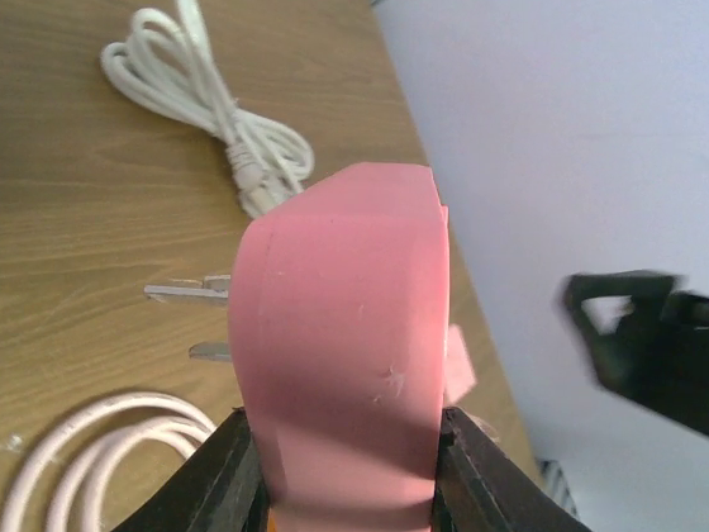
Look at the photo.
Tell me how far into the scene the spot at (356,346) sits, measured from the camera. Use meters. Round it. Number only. 0.07
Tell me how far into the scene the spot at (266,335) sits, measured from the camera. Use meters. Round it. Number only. 0.07
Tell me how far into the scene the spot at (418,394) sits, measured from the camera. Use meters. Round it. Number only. 0.07
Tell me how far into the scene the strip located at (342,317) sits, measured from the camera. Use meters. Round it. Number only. 0.07
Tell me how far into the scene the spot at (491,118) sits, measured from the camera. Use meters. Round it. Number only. 0.67
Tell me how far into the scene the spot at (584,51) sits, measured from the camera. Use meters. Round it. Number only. 0.60
